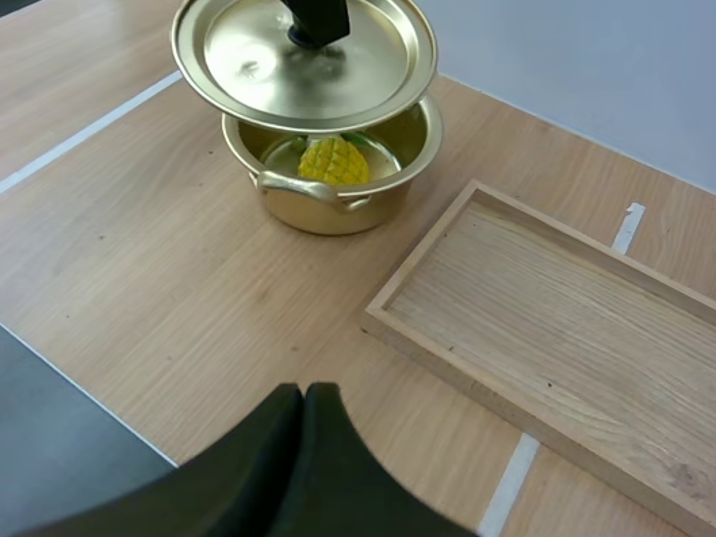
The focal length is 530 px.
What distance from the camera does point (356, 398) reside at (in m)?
0.34

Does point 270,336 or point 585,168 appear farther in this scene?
point 585,168

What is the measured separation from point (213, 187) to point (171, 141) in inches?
2.86

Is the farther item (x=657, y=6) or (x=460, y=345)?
(x=657, y=6)

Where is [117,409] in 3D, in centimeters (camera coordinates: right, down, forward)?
(-15.0, 8.8, 32.7)

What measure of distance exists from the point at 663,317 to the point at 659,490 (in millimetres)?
136

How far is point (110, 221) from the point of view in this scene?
1.363ft

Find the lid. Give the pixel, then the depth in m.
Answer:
(256, 57), 0.327 m

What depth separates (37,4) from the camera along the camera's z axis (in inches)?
23.20

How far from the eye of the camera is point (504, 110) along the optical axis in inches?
20.80

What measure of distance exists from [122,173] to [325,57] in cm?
21.8

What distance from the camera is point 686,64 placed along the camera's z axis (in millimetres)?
417

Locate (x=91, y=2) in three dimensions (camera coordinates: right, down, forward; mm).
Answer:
(-307, -307, 600)

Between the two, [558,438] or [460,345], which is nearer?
[558,438]

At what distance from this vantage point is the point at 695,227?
1.467 feet

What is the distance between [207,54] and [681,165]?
1.385ft

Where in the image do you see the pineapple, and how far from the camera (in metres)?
(333, 160), 0.390 metres

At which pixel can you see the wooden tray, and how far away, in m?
[579,307], 0.381 m

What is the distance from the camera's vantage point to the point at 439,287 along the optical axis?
0.39 meters

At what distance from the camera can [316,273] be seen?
397 mm
